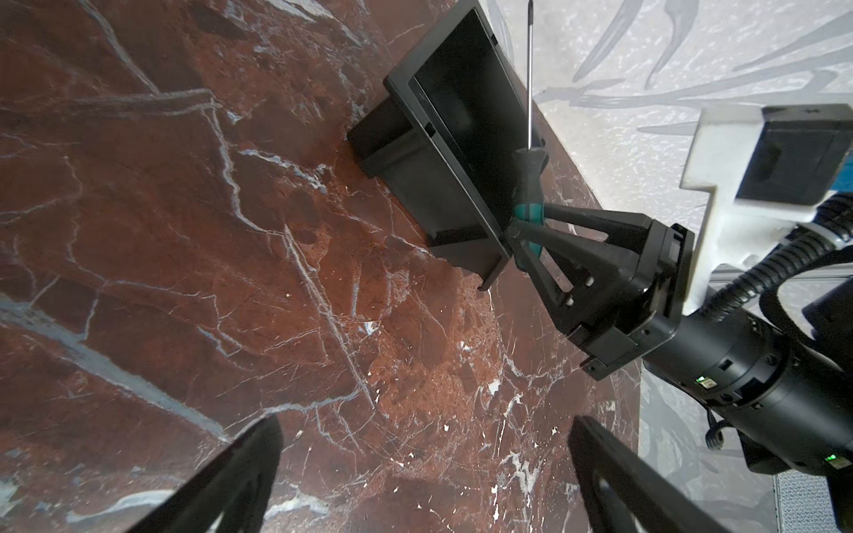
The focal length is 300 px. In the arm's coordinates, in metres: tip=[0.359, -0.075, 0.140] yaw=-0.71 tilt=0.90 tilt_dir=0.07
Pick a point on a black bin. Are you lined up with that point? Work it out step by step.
Black bin: pixel (428, 165)
Spot straight below the gripper: (284, 371)
Offset right in the picture ≈ 0.067 m
Offset up in the picture ≈ 0.128 m
Picture right, in the arm's axes = (cos(yaw), sin(yaw)) = (cos(-0.71), sin(-0.71)) = (0.758, -0.652)
Picture up, in the arm's axes = (-sin(yaw), cos(yaw)) = (0.652, 0.758)
Move = offset right × picture right + offset up × picture up = 0.067 × (0.758, -0.652) + 0.128 × (0.652, 0.758) = (0.134, 0.053) m
Target = tip + move = (0.359, -0.075) + (0.134, 0.053) = (0.493, -0.022) m
Distance to move = √(0.134² + 0.053²) = 0.144 m
Lined up (within 0.02 m)? 0.144 ≥ 0.02, so no
